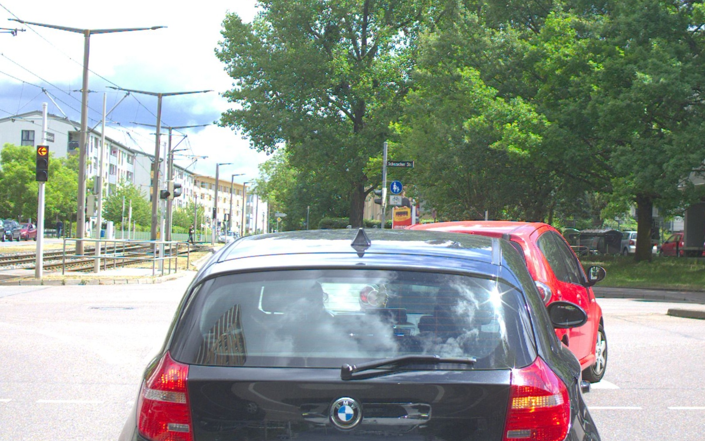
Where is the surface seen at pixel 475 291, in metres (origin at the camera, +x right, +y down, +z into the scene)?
(0.41, 0.23, 4.93)

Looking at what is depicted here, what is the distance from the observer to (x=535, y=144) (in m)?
44.0

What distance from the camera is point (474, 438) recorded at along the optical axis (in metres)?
4.64

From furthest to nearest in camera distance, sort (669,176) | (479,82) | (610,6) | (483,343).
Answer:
(610,6) > (479,82) > (669,176) > (483,343)

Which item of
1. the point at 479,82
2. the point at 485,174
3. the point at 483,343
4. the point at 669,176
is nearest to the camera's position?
the point at 483,343

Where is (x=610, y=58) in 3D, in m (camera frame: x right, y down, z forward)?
(7.95, -4.96, 45.99)

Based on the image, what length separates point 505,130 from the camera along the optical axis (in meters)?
45.6

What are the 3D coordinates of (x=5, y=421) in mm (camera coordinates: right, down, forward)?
(-2488, 1428, 10679)

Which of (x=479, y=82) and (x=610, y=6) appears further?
(x=610, y=6)

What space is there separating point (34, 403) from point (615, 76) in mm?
32624

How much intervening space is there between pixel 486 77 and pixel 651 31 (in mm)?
7606

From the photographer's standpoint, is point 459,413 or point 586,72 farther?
point 586,72

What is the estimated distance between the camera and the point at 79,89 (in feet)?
207

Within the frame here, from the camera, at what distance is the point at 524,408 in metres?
4.72

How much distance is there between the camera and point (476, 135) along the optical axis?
48.8 metres

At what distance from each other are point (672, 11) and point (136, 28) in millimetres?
30192

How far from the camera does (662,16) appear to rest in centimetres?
3836

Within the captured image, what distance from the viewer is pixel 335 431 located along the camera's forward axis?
4.64 m

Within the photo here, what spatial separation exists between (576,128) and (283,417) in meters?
39.7

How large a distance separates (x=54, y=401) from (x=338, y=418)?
24.5 feet

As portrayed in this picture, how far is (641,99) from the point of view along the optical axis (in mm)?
38543

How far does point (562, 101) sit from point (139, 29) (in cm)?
2340

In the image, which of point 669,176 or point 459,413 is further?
point 669,176
